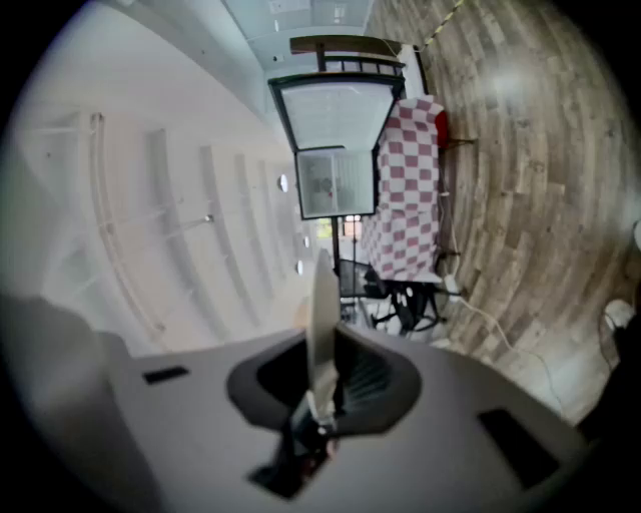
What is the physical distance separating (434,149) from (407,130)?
0.19 m

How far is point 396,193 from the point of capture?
733 millimetres

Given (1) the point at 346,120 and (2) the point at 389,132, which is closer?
(1) the point at 346,120

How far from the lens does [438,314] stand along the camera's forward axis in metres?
1.19

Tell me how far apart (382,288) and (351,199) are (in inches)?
25.96

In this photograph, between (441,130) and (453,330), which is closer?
(441,130)

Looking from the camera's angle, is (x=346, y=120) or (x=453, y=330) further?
(x=453, y=330)

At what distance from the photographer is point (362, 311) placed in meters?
1.61

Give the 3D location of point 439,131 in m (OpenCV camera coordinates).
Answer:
(0.901, -0.948, 0.819)

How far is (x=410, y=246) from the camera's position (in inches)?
33.87

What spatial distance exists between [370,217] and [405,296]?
2.189 feet

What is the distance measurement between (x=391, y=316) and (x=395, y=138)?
152.7cm

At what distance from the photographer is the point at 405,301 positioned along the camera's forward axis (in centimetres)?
107.7

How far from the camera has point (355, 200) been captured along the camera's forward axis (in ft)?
3.38

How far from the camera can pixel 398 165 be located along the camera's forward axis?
2.199ft

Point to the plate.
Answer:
(323, 311)

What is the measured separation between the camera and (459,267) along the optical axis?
99.8cm

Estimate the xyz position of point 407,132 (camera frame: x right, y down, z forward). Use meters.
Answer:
(0.425, -0.617, 0.599)
